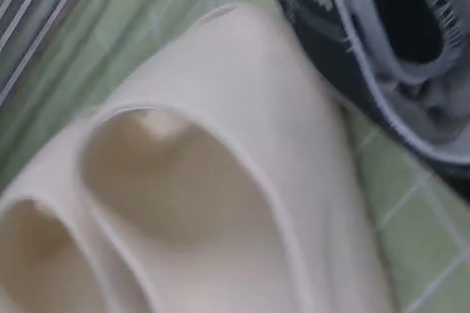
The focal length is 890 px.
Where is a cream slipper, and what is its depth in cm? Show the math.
Pixel: (216, 169)
Edges: (153, 311), (367, 219)
Apparent span = sqrt((367 - 153)**2 + (311 - 219)**2) = 233 px
True span ~ 9.9 cm
Depth = focal length * true span / apparent span = 890 * 9.9 / 233 = 37.8 cm
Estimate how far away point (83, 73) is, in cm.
66.9
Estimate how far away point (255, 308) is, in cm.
35.9
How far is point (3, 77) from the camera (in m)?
0.79
